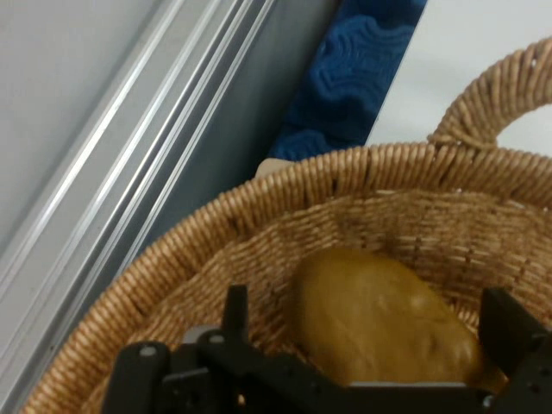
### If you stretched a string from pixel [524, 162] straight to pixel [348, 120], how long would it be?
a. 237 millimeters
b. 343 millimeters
b. 343 millimeters

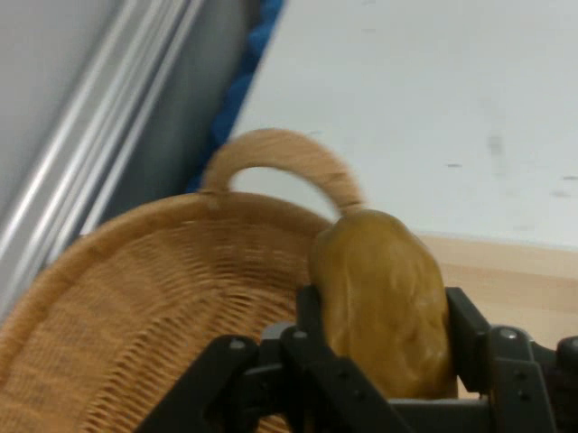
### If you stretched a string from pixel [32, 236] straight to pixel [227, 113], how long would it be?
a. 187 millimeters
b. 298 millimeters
b. 298 millimeters

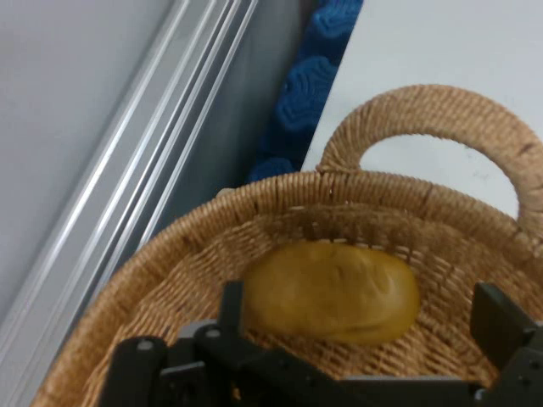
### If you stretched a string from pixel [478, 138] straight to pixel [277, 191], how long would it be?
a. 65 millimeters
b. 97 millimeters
b. 97 millimeters

